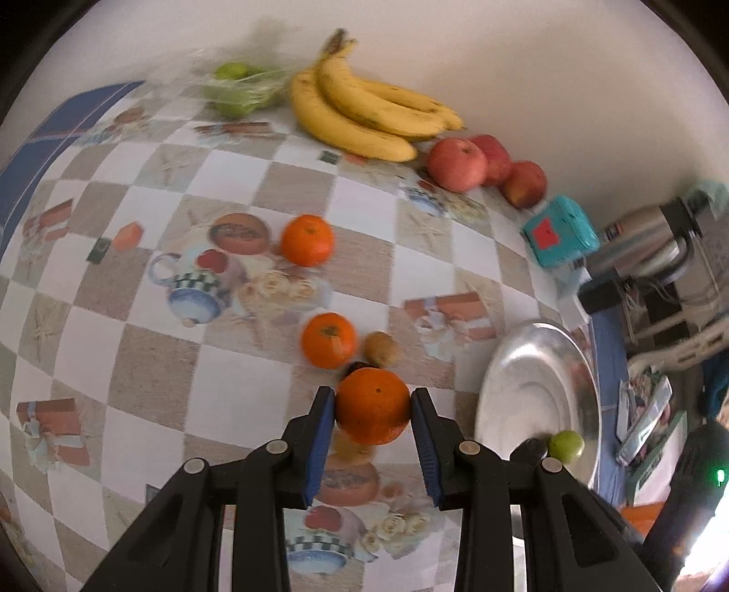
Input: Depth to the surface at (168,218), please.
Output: 17.6 centimetres
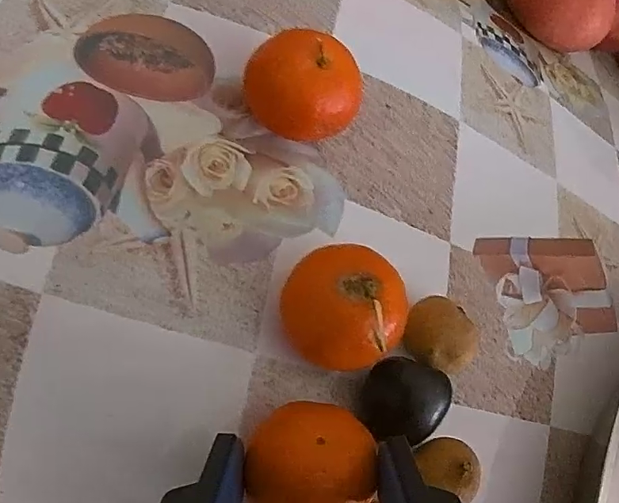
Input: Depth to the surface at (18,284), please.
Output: 12.0 centimetres
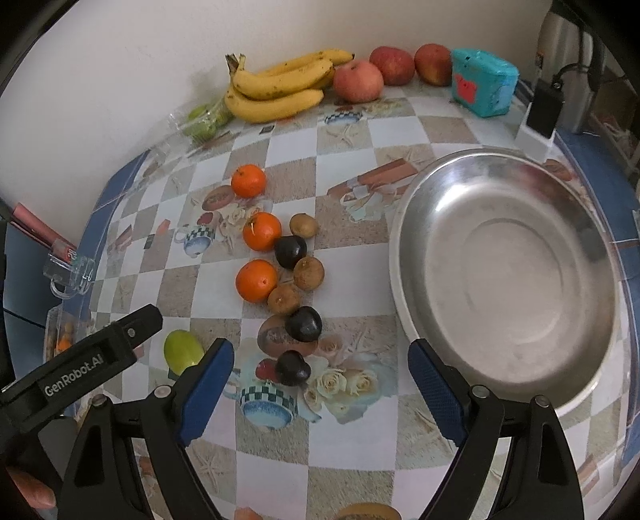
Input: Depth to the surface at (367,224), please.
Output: 21.0 centimetres
